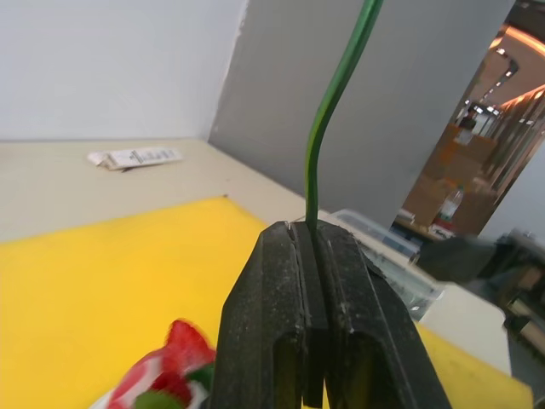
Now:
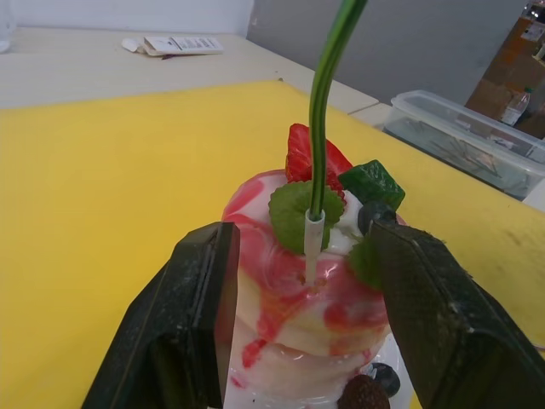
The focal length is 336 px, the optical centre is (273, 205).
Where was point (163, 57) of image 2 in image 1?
[123, 170]
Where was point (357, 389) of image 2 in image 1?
out of view
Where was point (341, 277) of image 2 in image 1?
out of view
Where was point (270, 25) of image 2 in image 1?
[229, 132]
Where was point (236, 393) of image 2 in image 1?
out of view
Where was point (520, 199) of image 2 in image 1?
[421, 315]
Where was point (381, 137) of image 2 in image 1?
hidden
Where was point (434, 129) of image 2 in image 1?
hidden
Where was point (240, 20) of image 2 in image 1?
[203, 125]
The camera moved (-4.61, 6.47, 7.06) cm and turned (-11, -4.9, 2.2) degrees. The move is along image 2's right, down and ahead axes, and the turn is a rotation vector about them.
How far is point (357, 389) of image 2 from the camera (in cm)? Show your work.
Match in image 1: out of view, so can't triangulate
Estimated depth ≈ 12.8 cm
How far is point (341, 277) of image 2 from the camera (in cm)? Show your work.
Match in image 1: out of view, so can't triangulate
Estimated depth ≈ 10.2 cm
